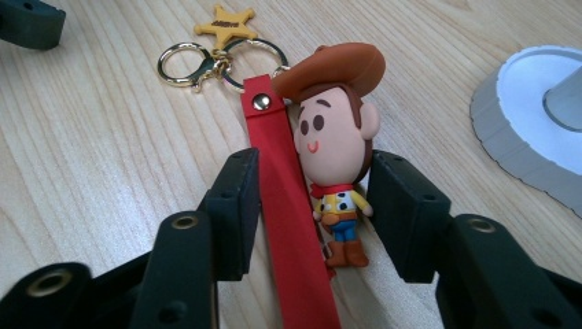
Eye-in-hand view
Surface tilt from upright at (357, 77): 13 deg
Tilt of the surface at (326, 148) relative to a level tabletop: 27 deg
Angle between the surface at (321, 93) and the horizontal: 29 deg
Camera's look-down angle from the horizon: 67 deg
